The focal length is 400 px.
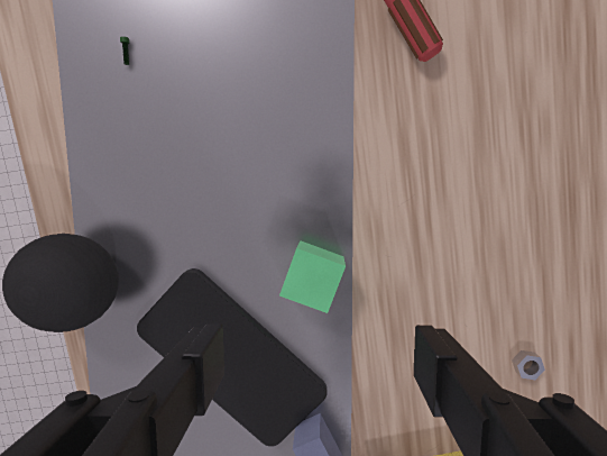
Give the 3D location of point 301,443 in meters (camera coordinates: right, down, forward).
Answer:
(-0.001, 0.166, 0.302)

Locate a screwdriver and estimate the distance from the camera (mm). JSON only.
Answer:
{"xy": [412, 19], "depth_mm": 274}

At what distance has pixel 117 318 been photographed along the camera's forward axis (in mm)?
330

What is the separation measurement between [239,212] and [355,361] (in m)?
0.15

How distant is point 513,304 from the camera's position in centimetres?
31.1

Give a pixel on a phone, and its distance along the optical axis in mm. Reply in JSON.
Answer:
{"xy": [253, 357], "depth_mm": 319}

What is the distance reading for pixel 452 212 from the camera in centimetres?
30.6

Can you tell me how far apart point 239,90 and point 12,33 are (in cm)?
17.5

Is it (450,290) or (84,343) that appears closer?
(450,290)

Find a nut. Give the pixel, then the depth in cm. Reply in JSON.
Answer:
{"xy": [530, 371], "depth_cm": 31.1}

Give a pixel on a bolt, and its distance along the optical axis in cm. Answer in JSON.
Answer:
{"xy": [125, 48], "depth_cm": 30.1}

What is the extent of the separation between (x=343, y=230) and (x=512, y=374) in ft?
0.60

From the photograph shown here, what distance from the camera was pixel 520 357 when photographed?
0.31 m

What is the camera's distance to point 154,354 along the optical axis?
332 mm

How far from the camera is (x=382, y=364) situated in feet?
1.06

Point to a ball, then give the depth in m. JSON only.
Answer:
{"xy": [60, 282], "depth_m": 0.261}

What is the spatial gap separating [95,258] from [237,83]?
16.2 cm

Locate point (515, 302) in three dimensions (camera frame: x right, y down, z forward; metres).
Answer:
(0.170, 0.060, 0.310)

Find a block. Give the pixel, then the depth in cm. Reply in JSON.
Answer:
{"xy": [313, 276], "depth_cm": 27.9}

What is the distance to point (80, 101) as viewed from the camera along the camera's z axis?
31.2 centimetres

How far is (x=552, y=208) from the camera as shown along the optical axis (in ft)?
0.99

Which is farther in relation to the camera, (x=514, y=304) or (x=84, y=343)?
(x=84, y=343)
